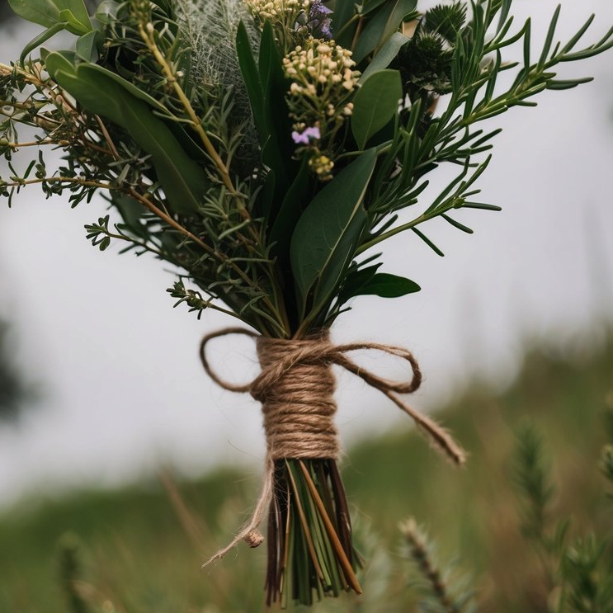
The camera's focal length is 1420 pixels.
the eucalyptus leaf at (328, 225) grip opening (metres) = 0.03
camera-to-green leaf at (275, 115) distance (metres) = 0.64
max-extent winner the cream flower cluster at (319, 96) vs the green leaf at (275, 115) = green leaf
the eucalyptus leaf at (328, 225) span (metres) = 0.07
